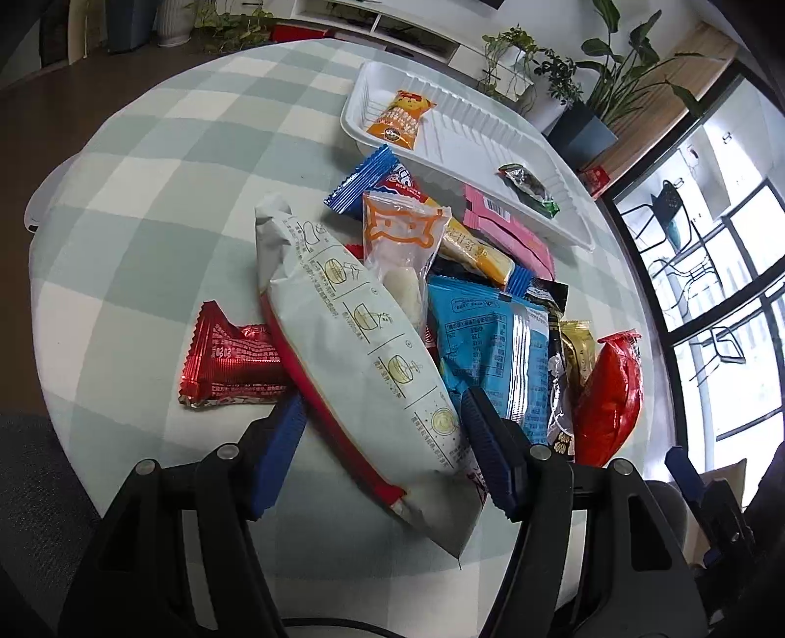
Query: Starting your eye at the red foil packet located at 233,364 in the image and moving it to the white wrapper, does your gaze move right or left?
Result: right
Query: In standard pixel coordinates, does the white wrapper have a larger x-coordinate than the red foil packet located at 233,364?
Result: yes
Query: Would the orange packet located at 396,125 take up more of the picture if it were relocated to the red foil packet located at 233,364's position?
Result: yes
